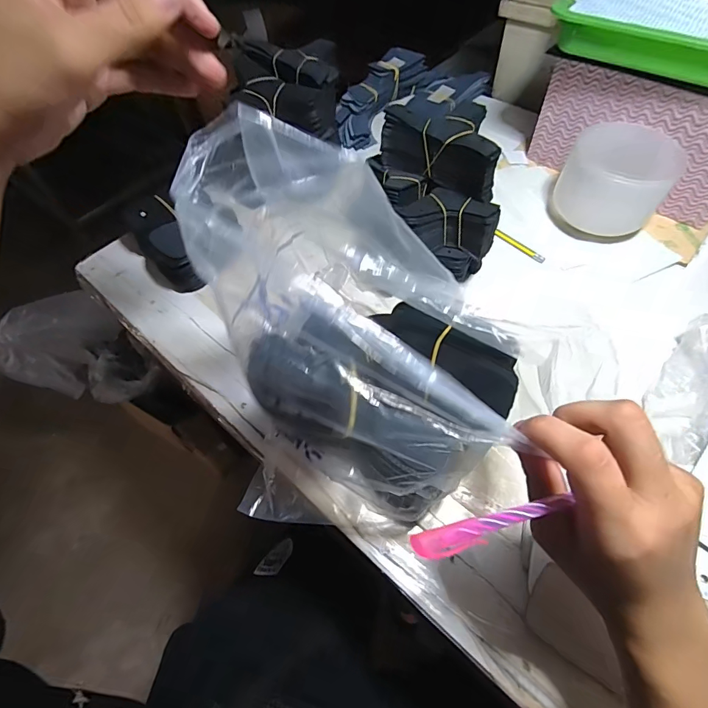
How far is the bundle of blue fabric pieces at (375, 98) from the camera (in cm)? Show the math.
Edge pixels: (414, 51), (342, 145)
Physical span ≈ 20.7 cm
Span in pixels = sqrt((414 - 342)^2 + (145 - 51)^2) = 118 px
Focal length ≈ 410 px
Distance = focal length * physical span / span in pixels = 410 * 20.7 / 118 = 71.9 cm
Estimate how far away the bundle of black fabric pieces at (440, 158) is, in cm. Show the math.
Edge pixels: (380, 151), (500, 151)
Physical span ≈ 13.0 cm
Span in pixels = 500 - 380 = 120 px
Distance = focal length * physical span / span in pixels = 410 * 13.0 / 120 = 44.4 cm
